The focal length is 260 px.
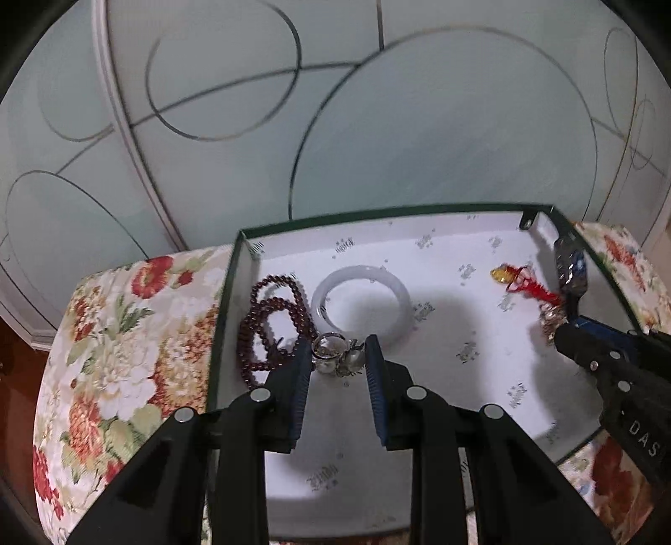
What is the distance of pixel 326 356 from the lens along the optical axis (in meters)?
0.148

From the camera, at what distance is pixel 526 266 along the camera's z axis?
0.193 m

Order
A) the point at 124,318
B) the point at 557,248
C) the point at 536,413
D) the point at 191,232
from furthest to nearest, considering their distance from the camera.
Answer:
the point at 191,232 → the point at 124,318 → the point at 557,248 → the point at 536,413

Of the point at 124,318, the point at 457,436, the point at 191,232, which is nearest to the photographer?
the point at 457,436

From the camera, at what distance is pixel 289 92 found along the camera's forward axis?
17.5 centimetres

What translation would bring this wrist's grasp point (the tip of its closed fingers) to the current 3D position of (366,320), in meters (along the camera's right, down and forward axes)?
(0.019, -0.008, 0.042)

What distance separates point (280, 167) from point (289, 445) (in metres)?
0.235

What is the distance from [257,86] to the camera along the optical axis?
6.51 inches

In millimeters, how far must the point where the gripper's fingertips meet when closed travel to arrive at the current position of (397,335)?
52

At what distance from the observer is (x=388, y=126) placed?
0.677 ft

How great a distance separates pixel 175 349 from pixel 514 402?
0.805ft

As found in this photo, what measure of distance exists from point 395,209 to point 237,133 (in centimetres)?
16.1

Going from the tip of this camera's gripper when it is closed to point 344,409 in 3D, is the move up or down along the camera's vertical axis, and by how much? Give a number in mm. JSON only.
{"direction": "down", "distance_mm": 39}

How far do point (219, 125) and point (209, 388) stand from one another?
21.7 cm

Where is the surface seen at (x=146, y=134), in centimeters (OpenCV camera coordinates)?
(-19.4, -14.8, 17.1)

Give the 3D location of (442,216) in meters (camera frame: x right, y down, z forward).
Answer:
(0.091, -0.057, 0.208)

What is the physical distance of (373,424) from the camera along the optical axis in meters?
0.128

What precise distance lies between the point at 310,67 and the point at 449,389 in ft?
0.861

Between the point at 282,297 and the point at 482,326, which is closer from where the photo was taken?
the point at 482,326

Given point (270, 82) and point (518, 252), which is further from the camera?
point (518, 252)

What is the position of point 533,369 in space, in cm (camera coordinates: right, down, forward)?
(13.6, 6.1, 13.3)

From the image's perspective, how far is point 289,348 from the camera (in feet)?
0.534

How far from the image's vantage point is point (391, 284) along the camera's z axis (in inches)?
7.54

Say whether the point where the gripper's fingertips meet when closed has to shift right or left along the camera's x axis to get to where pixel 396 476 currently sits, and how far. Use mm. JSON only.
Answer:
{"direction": "right", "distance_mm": 31}

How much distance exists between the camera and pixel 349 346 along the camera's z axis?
151mm

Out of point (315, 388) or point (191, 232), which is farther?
point (191, 232)

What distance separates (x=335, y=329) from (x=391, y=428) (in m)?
0.103
